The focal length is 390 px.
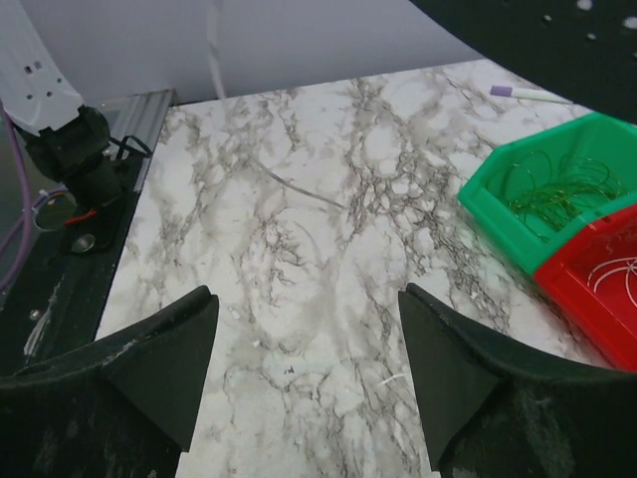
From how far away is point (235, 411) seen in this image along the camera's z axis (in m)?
0.35

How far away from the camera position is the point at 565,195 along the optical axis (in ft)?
1.49

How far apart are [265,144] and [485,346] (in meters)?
0.56

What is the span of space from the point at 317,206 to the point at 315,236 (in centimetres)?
5.0

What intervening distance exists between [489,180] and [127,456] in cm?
42.6

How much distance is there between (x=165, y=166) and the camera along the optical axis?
59.2 centimetres

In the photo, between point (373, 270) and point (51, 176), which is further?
point (51, 176)

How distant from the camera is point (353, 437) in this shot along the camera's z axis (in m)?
0.32

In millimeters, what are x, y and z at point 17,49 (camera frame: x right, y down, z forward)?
(-285, -180, 362)

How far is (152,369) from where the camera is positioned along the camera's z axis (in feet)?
0.31

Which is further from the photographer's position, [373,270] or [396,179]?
[396,179]

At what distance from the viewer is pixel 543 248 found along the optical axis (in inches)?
14.17

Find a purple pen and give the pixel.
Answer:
(527, 93)

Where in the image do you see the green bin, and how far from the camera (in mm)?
[498,215], 401 mm

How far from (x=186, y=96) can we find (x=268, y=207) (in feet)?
1.29

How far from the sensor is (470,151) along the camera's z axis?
1.739 feet

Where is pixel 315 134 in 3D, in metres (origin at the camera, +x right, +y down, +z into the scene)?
(-0.010, -0.163, 0.597)

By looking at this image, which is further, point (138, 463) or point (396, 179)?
point (396, 179)

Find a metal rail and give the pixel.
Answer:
[123, 129]

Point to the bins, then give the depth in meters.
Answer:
(531, 211), 0.445 meters

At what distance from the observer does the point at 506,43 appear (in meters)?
0.06
